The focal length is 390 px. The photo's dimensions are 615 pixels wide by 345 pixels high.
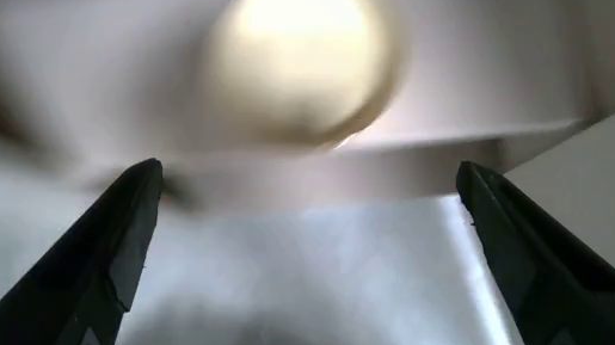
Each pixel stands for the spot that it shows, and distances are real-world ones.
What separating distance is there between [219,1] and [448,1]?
0.575ft

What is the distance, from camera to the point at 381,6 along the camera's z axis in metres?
0.296

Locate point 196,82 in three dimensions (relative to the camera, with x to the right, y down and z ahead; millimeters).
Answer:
(-86, -69, 297)

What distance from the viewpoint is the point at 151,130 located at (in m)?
0.292

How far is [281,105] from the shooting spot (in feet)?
0.943

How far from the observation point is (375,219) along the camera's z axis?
0.699m

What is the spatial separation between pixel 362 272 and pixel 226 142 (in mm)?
469

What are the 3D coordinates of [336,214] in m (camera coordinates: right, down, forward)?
(0.050, 0.075, 0.706)

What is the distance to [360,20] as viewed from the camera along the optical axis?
29.5cm

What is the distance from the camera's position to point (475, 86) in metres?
0.287

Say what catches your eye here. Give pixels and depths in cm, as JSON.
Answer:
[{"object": "small bowl", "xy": [303, 56], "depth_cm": 29.3}]

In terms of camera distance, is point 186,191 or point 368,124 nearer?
point 368,124

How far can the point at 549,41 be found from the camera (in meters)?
0.286

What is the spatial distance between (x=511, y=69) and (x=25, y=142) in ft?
1.243

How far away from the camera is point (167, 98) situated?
297 mm

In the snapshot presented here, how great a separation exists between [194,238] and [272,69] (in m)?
0.504

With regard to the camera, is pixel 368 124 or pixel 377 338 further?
pixel 377 338
